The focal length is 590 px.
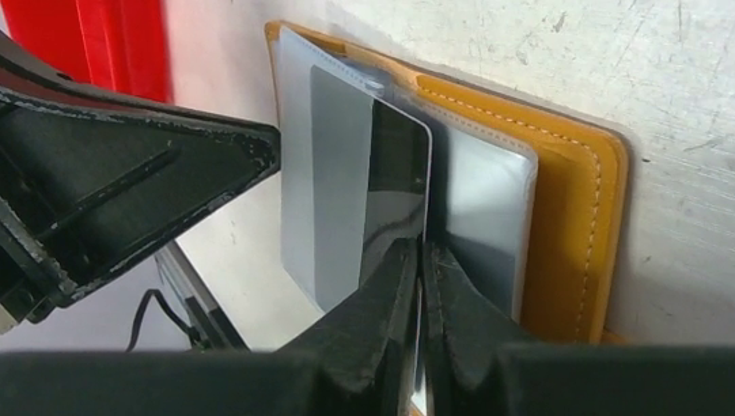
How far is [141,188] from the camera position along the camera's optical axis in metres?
0.204

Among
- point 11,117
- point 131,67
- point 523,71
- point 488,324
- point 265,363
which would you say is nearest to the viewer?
point 265,363

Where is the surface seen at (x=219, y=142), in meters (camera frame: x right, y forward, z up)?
(-0.050, 0.206, 0.023)

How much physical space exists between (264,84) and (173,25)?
14.6 cm

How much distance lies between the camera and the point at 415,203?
145 millimetres

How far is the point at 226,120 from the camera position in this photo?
8.33 inches

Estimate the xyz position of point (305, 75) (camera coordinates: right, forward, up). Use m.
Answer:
(-0.019, 0.183, 0.041)

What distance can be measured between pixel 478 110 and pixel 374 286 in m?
0.045

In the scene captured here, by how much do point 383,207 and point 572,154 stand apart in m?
0.064

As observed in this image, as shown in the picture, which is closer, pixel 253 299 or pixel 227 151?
pixel 227 151

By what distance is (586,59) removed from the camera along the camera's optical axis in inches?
3.92

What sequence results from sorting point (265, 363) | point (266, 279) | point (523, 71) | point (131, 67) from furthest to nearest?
point (131, 67) > point (266, 279) > point (523, 71) > point (265, 363)

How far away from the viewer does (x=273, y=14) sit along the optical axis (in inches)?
8.65

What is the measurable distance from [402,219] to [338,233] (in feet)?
0.136

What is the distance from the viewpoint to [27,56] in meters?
0.213

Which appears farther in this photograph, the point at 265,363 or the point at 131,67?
the point at 131,67

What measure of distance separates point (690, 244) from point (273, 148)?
14.8 cm

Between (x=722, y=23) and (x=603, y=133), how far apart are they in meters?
0.027

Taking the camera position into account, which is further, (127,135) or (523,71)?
(127,135)

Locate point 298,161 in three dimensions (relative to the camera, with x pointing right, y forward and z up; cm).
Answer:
(-2.3, 20.1, 1.6)

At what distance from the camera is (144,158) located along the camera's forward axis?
20.2 centimetres

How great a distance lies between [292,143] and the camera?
0.202 metres

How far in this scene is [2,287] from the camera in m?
0.192
